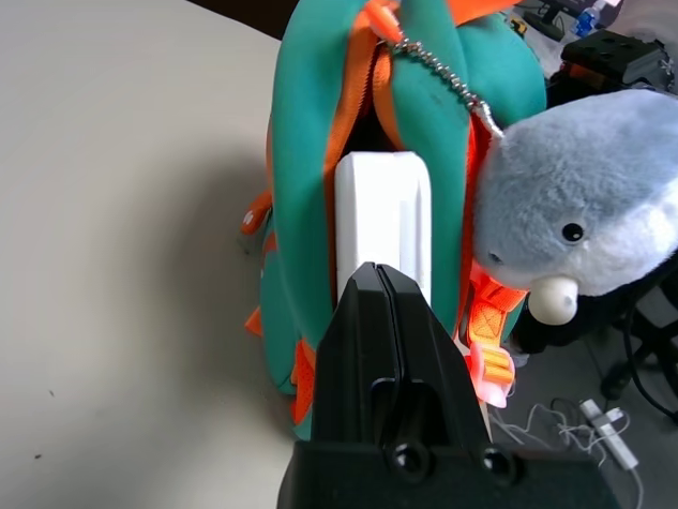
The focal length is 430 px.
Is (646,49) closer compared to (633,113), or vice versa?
(633,113)

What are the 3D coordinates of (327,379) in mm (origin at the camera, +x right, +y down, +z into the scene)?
(-2, 25, 84)

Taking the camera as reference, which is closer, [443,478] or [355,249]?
[443,478]

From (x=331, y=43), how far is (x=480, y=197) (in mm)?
81

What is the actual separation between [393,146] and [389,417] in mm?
115

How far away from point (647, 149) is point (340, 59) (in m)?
0.108

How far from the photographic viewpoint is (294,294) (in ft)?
0.564

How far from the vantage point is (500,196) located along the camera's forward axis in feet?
0.521

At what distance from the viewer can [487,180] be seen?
0.535 feet

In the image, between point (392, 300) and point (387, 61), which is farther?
point (387, 61)

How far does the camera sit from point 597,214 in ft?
0.451

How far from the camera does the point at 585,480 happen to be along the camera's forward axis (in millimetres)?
60

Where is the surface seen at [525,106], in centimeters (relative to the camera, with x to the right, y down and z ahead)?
(7.7, -6.1, 17.3)

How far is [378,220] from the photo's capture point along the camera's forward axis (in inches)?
5.84

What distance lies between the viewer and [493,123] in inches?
6.33

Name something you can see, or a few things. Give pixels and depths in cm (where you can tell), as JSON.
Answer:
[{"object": "bead chain", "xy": [441, 71]}, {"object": "white case", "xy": [383, 215], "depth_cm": 14.9}]

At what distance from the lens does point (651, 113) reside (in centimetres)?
14.2

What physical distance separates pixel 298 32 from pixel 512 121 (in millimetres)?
91
